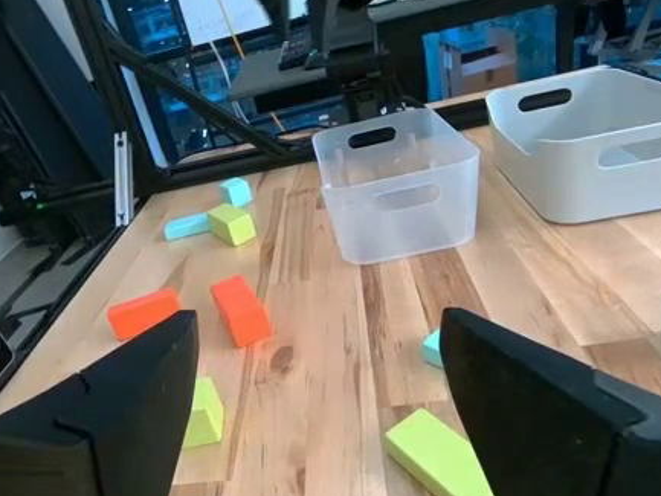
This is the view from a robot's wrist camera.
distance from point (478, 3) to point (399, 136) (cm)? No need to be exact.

60

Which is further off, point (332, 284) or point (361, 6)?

point (361, 6)

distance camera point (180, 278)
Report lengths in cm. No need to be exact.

51

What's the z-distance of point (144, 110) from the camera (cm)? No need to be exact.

75

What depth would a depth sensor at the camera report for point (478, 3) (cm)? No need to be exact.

103

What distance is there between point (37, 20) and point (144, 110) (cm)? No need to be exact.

191

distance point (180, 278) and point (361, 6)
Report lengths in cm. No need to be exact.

36

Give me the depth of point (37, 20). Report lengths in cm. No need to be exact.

212

